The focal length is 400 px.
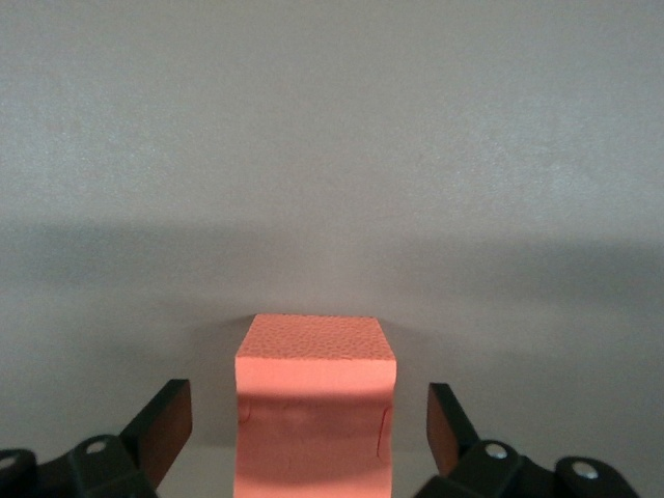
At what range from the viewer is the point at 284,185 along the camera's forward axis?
193 mm

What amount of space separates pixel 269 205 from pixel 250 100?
0.164 feet

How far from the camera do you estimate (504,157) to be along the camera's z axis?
0.636 feet

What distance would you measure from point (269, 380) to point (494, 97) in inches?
6.40

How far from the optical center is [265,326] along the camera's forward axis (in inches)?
7.11

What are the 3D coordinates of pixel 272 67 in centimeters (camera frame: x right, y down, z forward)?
(-2.9, -8.6, 18.6)

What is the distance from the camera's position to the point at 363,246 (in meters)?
0.197

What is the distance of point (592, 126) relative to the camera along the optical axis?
0.193 m

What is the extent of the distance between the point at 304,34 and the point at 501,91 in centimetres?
9.7

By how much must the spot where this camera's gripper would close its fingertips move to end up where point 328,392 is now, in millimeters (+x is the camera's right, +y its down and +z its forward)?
(8, -13, -21)

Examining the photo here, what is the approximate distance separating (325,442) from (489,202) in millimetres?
132

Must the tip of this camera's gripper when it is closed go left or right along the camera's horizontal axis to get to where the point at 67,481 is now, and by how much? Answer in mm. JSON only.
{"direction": "left", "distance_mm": 55}

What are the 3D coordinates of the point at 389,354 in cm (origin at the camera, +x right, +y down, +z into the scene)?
(2.0, 3.8, 15.2)

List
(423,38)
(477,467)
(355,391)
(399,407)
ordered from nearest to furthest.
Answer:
(477,467) → (355,391) → (423,38) → (399,407)

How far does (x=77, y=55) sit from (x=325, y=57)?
0.374ft

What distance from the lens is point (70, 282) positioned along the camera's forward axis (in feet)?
0.641

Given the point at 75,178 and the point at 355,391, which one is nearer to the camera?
the point at 355,391

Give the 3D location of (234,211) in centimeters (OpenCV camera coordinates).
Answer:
(-4.8, -2.0, 19.3)

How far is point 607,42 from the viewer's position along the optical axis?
7.43 inches

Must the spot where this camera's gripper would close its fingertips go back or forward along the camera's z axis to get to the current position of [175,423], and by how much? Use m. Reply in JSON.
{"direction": "back", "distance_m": 0.028}

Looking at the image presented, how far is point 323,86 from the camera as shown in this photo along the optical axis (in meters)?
0.188

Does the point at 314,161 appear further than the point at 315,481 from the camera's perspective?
Yes

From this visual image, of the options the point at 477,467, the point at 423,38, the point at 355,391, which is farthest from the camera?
the point at 423,38

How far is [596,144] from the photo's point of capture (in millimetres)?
194

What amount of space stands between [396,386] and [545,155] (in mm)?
136

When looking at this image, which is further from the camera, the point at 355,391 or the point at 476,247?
the point at 476,247

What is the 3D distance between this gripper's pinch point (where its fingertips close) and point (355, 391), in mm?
30
